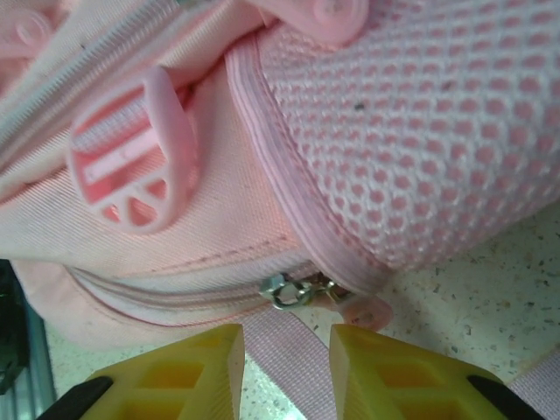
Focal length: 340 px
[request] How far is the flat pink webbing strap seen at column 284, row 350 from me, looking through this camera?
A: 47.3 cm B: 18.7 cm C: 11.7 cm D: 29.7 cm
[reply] B: 18.7 cm
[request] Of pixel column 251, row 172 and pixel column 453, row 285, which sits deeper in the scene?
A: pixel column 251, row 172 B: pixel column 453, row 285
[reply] B: pixel column 453, row 285
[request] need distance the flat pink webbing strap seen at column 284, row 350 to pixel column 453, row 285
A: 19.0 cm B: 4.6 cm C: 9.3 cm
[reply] C: 9.3 cm
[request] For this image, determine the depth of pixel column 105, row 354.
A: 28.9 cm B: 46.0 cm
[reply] A: 28.9 cm
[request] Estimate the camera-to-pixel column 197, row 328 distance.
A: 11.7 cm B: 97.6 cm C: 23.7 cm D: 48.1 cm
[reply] A: 11.7 cm
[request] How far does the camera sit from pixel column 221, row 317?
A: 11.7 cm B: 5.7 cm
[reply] A: 11.7 cm
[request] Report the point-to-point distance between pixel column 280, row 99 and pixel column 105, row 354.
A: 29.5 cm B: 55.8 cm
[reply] A: 29.5 cm
